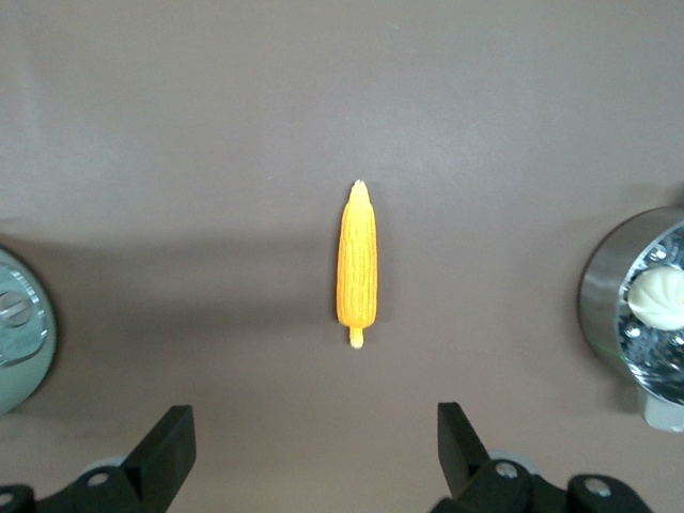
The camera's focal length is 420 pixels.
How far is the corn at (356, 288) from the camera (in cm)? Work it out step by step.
True span ~ 21.1 cm
Edges: (356, 182), (356, 347)
Apparent span = 347 - 182 = 165 px
Depth = focal length * true span / apparent span = 420 * 21.1 / 165 = 53.7 cm
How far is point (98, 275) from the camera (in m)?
0.543
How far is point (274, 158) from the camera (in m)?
0.514
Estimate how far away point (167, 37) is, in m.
0.491
